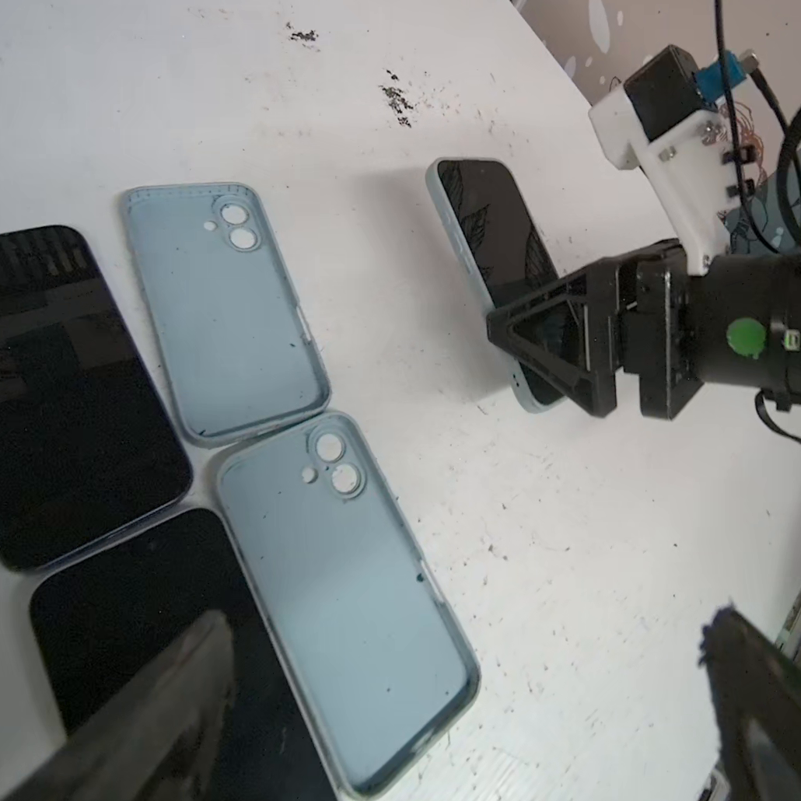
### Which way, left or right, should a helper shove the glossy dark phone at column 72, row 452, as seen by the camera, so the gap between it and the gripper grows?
left

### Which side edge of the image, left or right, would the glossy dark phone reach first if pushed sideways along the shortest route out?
left

